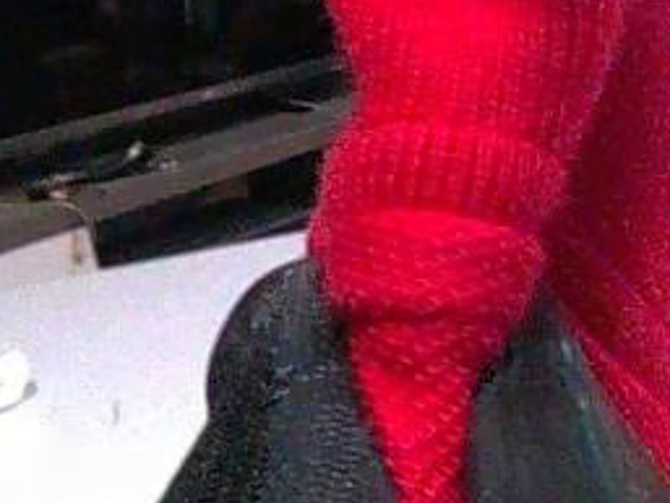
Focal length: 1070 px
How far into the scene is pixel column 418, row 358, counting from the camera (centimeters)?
It's 6.8 cm away.
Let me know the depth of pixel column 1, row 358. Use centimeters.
Roughly 62.3 cm from the viewpoint.
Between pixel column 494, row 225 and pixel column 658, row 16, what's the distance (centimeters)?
Around 2.9 cm, point to point.
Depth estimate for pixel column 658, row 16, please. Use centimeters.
It's about 8.6 cm away.
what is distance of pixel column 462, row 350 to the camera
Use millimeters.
Approximately 69 mm.
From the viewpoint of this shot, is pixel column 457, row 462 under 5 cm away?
no
